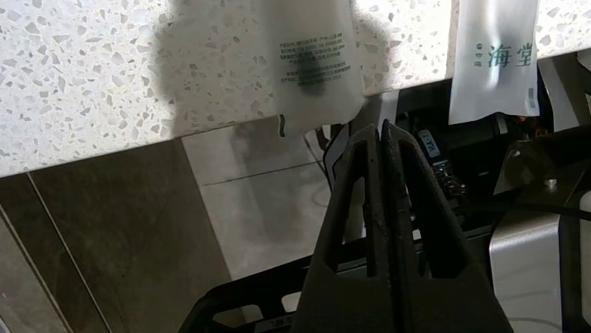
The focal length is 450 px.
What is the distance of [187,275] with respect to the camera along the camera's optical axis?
100.9 centimetres

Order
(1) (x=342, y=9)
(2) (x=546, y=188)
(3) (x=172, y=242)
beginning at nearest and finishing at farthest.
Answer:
(1) (x=342, y=9) → (2) (x=546, y=188) → (3) (x=172, y=242)

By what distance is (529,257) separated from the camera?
0.981ft

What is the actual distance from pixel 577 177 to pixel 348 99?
25.6cm

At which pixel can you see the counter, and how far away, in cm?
(42, 14), 17.7 cm

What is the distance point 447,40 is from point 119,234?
0.687m

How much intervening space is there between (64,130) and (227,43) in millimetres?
78

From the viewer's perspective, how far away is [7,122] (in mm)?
194

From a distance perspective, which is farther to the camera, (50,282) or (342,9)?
(50,282)

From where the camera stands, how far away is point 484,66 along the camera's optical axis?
16.9 cm

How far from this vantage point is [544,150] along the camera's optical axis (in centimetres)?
38.9

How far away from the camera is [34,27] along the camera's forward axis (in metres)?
0.179

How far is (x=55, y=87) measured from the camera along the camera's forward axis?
18.8cm

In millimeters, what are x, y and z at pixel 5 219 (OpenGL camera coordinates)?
(-309, -57, -512)

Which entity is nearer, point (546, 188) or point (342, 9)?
point (342, 9)

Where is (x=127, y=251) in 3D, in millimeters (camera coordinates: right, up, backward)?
(-272, -140, -764)

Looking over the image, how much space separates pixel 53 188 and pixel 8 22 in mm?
475

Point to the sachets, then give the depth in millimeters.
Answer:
[306,14], 160 millimeters

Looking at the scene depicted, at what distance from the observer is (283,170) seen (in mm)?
1213
